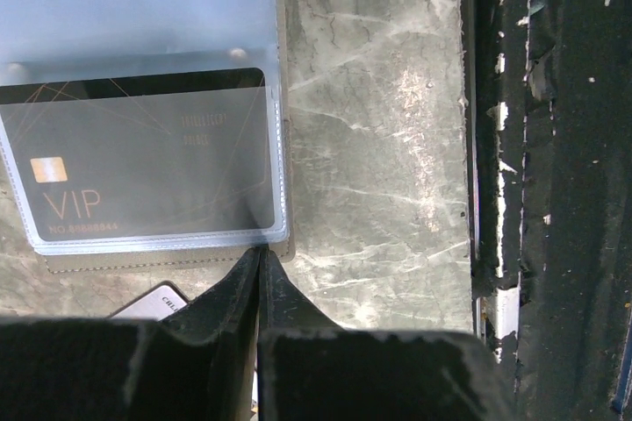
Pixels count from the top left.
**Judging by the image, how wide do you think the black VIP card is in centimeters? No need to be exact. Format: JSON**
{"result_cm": 5}

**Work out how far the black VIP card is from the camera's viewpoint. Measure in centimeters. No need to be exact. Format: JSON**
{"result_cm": 12}

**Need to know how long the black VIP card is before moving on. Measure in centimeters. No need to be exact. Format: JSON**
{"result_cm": 8}

